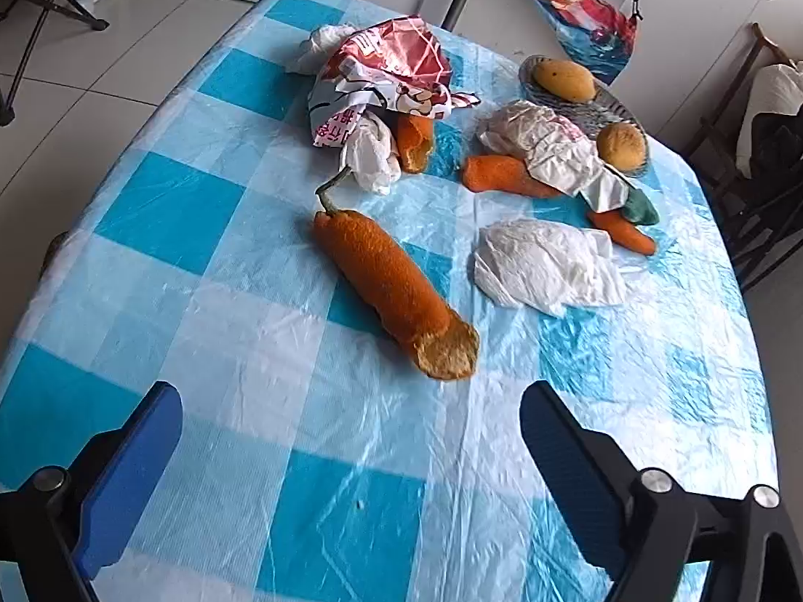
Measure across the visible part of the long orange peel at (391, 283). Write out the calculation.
Actual span ≈ 2.7 cm
Edge pixels: (365, 304), (416, 264)
Apparent span = √((416 − 365)² + (304 − 264)²) = 65 px
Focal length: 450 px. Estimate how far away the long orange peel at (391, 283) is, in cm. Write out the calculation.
Distance from the camera = focal length × actual span / apparent span = 450 × 2.7 / 65 = 18.7 cm
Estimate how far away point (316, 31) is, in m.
0.263
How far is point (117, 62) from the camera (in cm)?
88.0
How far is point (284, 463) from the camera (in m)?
0.149
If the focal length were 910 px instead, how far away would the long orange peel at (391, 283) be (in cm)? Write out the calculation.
Distance from the camera = focal length × actual span / apparent span = 910 × 2.7 / 65 = 37.8 cm
